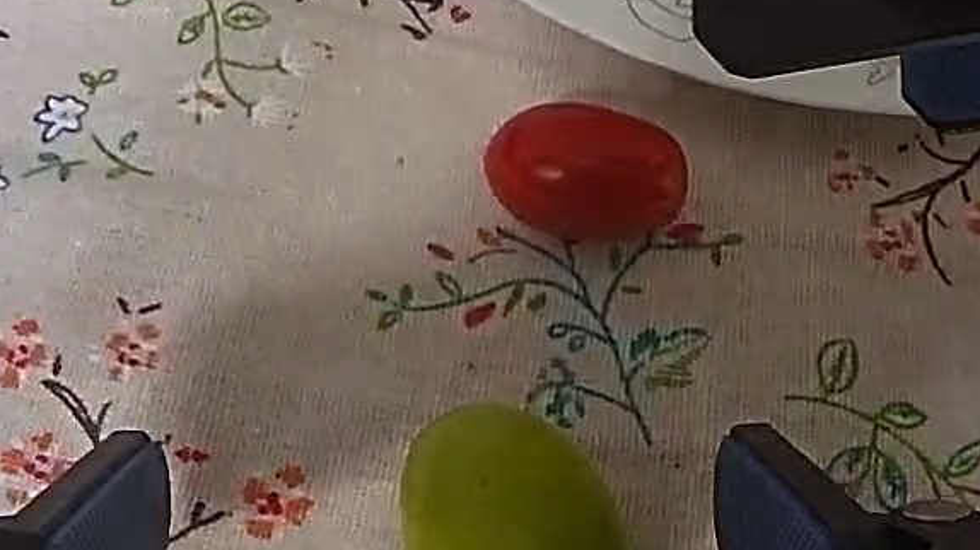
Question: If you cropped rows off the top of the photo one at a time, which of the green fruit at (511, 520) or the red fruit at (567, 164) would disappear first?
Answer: the red fruit

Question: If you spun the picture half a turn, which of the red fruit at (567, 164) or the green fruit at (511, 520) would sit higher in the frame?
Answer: the green fruit

